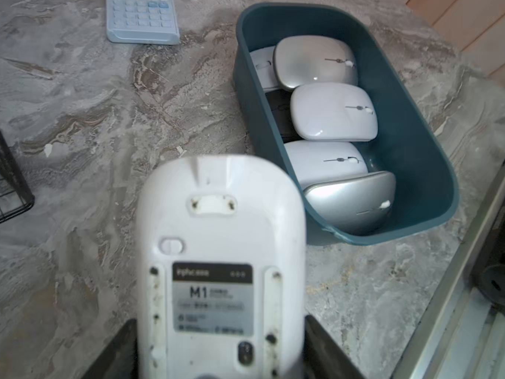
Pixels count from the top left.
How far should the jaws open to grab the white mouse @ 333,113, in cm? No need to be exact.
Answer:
Around 6 cm.
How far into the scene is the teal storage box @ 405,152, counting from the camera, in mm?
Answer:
Around 260 mm.
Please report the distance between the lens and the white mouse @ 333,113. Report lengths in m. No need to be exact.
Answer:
Around 0.24 m.
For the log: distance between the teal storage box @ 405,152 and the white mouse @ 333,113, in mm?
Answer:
Around 90 mm.
